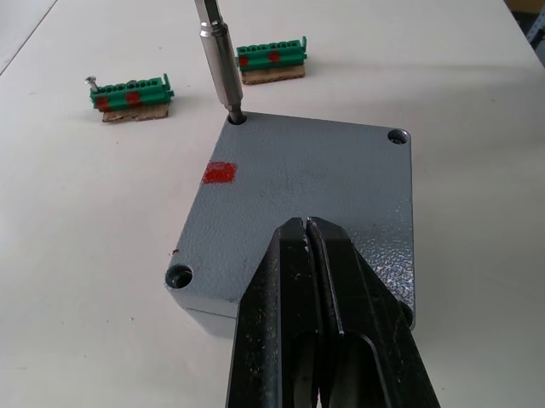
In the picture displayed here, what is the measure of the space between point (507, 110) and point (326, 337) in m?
0.228

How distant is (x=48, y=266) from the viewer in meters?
0.166

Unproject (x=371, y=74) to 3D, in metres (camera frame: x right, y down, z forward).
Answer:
(0.069, -0.091, 0.239)

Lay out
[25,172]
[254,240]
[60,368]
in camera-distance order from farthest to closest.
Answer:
[25,172] > [60,368] > [254,240]

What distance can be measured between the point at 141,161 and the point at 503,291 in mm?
201

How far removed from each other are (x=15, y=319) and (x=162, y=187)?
0.091 m

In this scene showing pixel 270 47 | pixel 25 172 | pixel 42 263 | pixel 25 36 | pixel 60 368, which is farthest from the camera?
pixel 25 36

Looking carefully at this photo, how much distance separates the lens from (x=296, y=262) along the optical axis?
0.073 m

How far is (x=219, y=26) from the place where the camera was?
0.344 ft

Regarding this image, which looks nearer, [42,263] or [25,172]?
[42,263]

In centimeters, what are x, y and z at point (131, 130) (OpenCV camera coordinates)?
(-9.1, -4.7, 21.5)

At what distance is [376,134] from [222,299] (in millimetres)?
84

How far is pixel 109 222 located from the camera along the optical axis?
0.587ft

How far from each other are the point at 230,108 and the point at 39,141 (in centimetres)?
15.5

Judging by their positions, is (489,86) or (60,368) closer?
(60,368)

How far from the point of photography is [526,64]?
0.801 feet

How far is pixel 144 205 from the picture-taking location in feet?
0.604

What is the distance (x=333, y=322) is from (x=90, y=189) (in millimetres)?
176

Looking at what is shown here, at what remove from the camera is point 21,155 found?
0.205 m

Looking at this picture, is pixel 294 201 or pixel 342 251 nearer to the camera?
pixel 342 251

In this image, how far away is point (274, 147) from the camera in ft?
0.422

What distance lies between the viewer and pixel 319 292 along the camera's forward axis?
68 millimetres

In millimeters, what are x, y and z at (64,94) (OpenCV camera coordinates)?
(-148, -76, 235)
